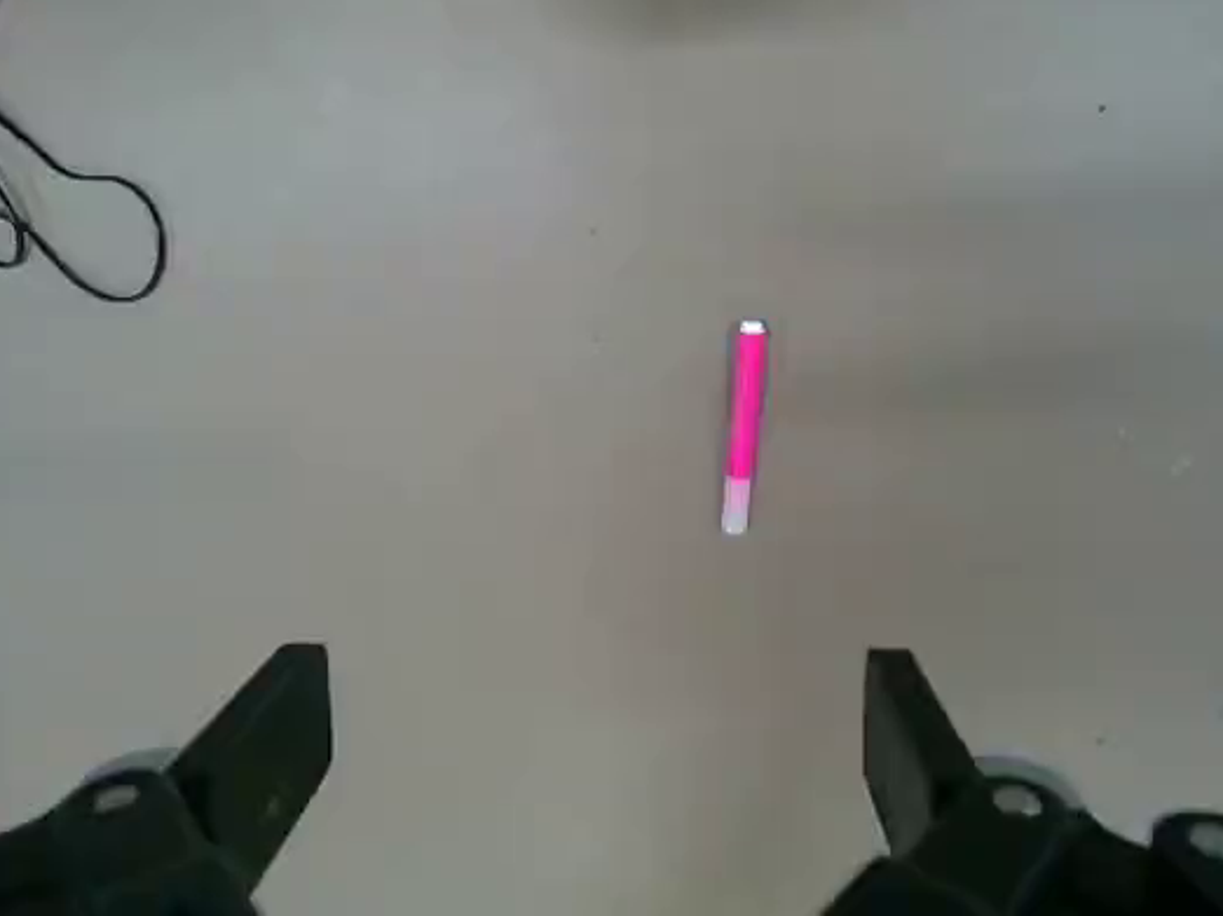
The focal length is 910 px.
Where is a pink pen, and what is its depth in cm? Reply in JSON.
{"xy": [748, 387], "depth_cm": 54.7}
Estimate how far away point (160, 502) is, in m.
0.59
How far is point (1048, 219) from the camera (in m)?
0.53
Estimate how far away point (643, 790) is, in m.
0.62
